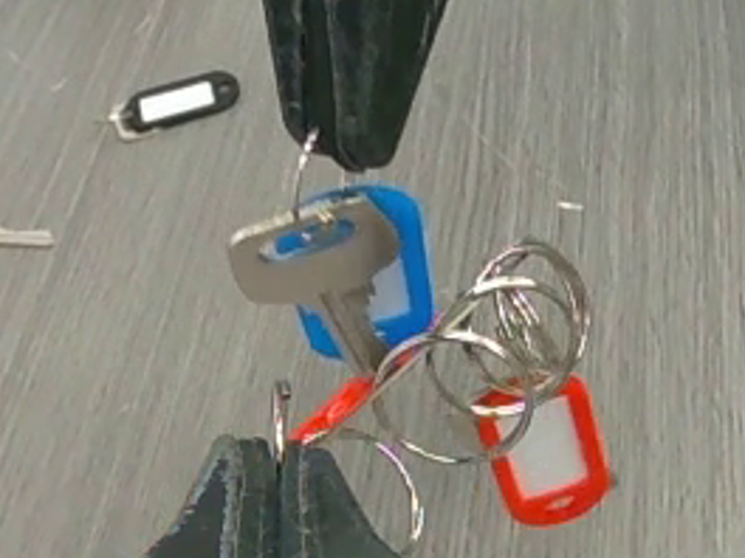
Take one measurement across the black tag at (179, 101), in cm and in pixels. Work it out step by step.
Real span ≈ 5.4 cm
Opposite edges: (111, 122), (238, 85)
Span in pixels = √((238 − 111)² + (122 − 85)²) = 132 px
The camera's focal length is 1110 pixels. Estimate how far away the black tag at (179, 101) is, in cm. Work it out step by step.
Depth = focal length × real span ÷ span in pixels = 1110 × 5.4 ÷ 132 = 45.4 cm
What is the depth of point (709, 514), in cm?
29.5
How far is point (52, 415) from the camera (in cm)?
36.6
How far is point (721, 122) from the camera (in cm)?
38.1
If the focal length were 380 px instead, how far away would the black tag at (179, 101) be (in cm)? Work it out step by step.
Depth = focal length × real span ÷ span in pixels = 380 × 5.4 ÷ 132 = 15.5 cm
